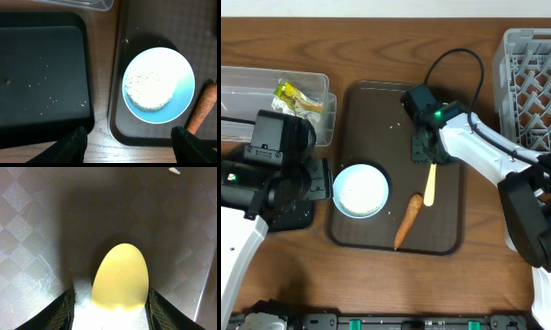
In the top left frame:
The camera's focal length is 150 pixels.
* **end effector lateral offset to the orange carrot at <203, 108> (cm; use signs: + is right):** 14.1
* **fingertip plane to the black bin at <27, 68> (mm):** 151
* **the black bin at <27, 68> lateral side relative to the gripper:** left
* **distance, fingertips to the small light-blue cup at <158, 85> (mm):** 182
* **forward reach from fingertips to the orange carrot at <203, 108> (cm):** 15.4
